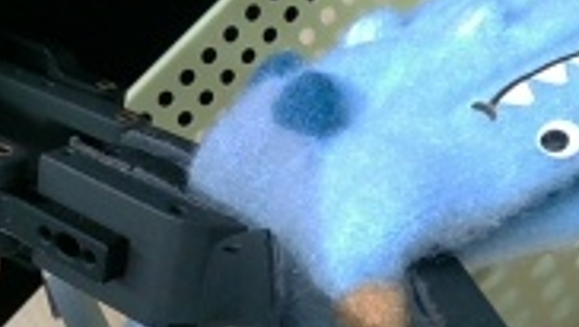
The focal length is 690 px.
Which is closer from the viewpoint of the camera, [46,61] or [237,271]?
[237,271]

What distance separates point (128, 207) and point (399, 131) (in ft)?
0.165

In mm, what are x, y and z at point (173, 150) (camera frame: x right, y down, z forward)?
(-26, -3, 152)

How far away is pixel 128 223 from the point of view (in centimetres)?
12.1

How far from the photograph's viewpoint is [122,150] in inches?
6.16

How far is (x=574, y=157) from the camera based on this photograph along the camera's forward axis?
0.085 metres

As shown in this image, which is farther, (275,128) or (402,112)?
(275,128)

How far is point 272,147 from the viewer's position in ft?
0.411

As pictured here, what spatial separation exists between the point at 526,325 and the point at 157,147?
0.137m

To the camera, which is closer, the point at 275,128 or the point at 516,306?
the point at 275,128

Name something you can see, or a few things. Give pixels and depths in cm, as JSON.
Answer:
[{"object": "held glove", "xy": [446, 106], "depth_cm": 9.6}]

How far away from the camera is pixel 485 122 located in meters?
0.092

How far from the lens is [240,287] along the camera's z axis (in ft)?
0.264

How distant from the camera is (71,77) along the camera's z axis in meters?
0.180

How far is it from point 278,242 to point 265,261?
16mm

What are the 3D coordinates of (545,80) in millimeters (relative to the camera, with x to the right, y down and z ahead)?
(32, -10, 91)

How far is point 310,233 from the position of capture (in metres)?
0.097

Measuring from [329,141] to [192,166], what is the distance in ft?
0.135
